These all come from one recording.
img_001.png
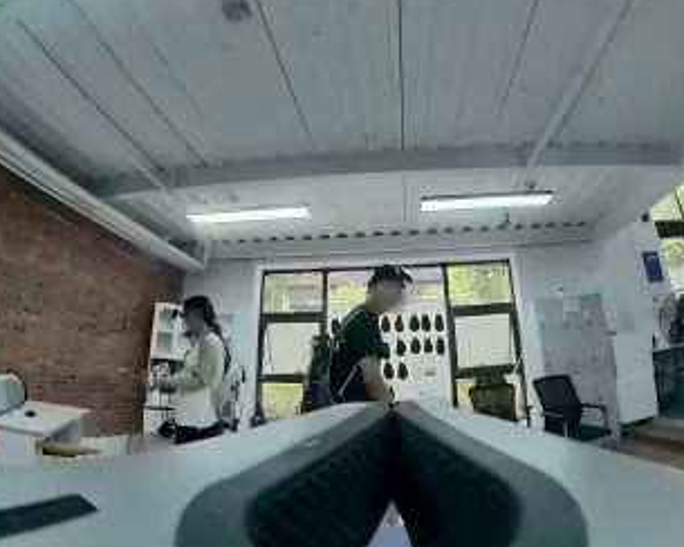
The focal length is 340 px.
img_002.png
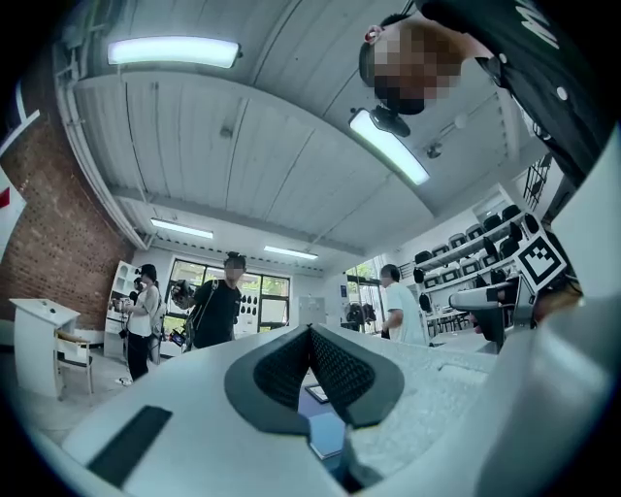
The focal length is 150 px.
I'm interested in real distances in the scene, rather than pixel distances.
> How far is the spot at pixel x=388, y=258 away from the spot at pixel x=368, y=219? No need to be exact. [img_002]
Approx. 5.6 m.
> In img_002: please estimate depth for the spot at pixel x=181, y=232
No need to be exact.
Approx. 2.8 m.
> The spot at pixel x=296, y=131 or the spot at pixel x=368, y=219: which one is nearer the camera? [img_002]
The spot at pixel x=296, y=131.
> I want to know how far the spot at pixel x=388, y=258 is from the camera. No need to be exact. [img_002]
Approx. 7.3 m.
